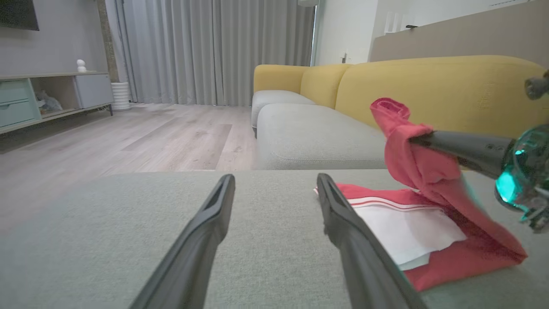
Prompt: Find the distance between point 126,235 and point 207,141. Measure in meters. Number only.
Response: 1.570

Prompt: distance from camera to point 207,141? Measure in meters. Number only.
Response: 1.748

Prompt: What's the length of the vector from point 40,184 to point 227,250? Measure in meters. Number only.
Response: 1.392

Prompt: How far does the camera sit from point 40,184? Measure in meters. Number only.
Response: 1.014

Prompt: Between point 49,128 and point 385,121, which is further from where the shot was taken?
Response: point 49,128

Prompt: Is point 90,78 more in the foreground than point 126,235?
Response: no

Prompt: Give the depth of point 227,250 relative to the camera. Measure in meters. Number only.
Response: 0.232

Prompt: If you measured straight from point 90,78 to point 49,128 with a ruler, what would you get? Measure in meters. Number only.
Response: 0.617

